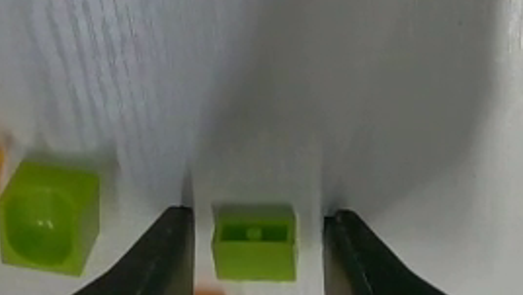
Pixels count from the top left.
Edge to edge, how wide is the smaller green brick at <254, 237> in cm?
1.6 cm
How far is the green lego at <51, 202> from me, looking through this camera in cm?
14.5 cm
